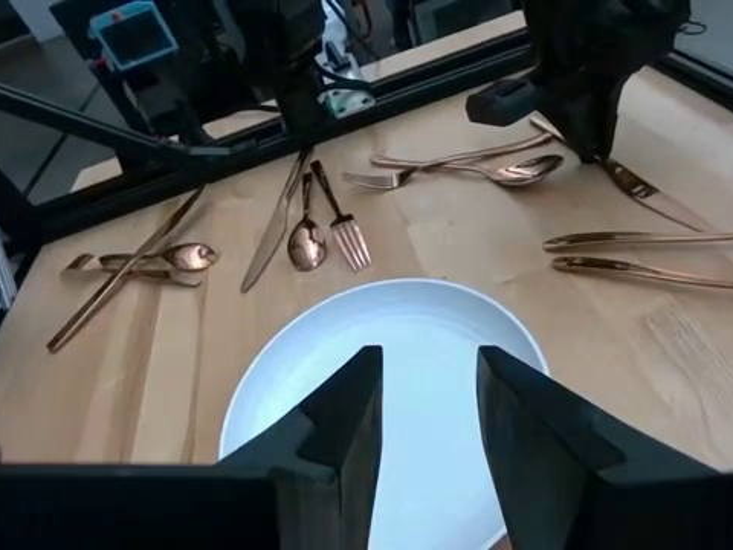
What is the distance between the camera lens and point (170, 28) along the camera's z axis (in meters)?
2.43

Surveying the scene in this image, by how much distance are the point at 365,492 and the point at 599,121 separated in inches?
15.57

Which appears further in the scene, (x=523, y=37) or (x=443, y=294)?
(x=523, y=37)

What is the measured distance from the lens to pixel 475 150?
1.603ft

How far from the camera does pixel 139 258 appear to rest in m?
0.51

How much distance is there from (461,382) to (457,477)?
5.9cm

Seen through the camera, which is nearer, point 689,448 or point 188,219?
point 689,448

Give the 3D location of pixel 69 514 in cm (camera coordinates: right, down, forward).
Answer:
(-2.1, 1.7, 3.6)

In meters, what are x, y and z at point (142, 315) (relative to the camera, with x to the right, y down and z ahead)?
(-0.203, 0.037, 0.456)

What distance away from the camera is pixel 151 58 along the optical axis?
2478 mm

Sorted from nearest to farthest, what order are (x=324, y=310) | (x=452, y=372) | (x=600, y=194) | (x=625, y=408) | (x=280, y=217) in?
(x=625, y=408), (x=452, y=372), (x=324, y=310), (x=600, y=194), (x=280, y=217)

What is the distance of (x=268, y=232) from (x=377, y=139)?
0.566ft

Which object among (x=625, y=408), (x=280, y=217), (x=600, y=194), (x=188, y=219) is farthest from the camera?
(x=188, y=219)

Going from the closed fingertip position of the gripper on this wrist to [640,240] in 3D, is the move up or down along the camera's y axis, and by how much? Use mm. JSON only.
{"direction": "up", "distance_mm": 43}

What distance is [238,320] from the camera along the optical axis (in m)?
0.41

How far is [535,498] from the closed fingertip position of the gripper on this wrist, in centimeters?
3.9

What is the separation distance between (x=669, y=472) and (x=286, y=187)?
0.51m

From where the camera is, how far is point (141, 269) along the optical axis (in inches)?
19.66

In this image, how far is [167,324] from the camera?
43.6cm

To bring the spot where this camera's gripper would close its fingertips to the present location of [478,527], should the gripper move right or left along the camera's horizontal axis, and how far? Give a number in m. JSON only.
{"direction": "right", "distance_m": 0.040}

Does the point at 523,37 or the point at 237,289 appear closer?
the point at 237,289

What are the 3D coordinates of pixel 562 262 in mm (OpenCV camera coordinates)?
(141, -9, 349)

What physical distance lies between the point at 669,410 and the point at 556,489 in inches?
9.39

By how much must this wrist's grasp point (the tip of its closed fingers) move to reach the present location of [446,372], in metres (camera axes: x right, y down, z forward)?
(0.036, 0.042, 0.202)

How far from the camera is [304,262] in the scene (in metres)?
0.43

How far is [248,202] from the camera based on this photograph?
0.55 meters
